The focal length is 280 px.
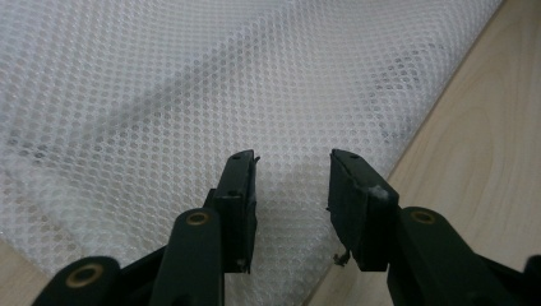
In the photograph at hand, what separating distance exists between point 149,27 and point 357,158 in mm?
133

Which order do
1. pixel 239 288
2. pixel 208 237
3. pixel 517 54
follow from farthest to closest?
pixel 517 54 → pixel 239 288 → pixel 208 237

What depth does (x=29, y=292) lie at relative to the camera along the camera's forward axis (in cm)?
9.6

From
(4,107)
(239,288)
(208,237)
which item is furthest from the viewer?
(4,107)

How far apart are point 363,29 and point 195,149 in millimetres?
121

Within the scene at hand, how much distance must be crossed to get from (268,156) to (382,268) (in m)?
0.06

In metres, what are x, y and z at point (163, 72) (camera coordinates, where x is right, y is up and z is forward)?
(-0.054, 0.041, 0.139)

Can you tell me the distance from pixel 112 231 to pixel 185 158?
1.68 inches

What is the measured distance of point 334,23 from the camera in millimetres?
167

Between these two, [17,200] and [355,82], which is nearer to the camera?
[17,200]

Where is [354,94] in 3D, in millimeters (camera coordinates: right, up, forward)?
(43, 30, 143)

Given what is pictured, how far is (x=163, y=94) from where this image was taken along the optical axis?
133mm

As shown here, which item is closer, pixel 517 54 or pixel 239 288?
pixel 239 288

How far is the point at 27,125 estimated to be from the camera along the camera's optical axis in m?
0.12

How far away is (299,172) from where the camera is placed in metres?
0.10

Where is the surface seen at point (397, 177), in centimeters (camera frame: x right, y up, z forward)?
(5.7, -1.1, 12.4)

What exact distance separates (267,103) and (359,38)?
0.07 m

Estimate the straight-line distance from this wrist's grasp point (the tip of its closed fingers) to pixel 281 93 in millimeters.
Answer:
47

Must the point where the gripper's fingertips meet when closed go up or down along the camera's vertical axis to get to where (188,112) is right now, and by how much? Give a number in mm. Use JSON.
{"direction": "up", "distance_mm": 27}

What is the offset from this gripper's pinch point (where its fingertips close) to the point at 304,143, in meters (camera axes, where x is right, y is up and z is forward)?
(0.004, 0.011, 0.000)

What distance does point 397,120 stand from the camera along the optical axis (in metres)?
0.13

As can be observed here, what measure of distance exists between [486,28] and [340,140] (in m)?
0.14

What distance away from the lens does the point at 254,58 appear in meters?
0.15

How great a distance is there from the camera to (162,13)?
154mm

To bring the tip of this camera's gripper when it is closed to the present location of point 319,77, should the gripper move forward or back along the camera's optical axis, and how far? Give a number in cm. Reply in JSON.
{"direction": "forward", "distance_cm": 3.5}

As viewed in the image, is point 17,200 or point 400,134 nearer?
point 17,200

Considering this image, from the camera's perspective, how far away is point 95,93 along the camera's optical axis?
13.0 cm
